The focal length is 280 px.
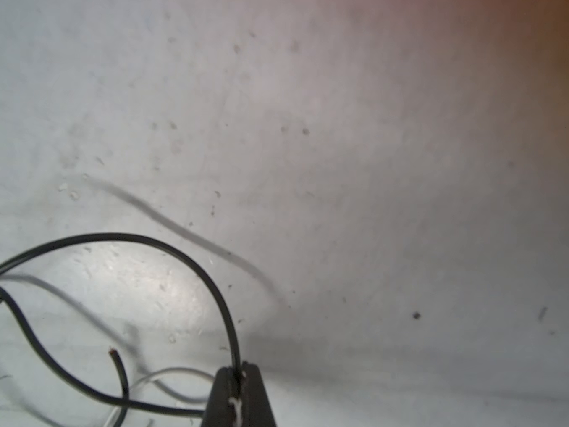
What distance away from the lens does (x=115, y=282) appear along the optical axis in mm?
97

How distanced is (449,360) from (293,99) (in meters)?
0.097

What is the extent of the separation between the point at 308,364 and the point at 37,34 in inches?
5.57

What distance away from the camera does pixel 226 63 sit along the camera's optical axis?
87 mm

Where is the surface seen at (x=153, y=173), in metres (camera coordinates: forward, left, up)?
(0.091, 0.045, 0.013)

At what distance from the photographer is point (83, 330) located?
100 mm

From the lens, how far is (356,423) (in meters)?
0.109

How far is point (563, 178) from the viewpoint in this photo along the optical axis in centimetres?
9.7

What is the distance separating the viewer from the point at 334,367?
10.5cm

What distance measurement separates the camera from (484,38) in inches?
3.53

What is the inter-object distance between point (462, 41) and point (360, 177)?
0.141 ft

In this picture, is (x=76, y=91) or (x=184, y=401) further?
(x=184, y=401)

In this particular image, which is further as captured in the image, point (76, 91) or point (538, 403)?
point (538, 403)

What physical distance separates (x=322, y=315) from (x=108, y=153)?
9.2 cm

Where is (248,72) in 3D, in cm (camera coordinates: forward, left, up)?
(8.8, 1.2, 4.1)

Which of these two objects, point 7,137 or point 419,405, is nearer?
point 7,137

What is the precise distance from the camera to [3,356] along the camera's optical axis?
0.330 feet

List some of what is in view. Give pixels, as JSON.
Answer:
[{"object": "black cable", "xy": [63, 243]}]
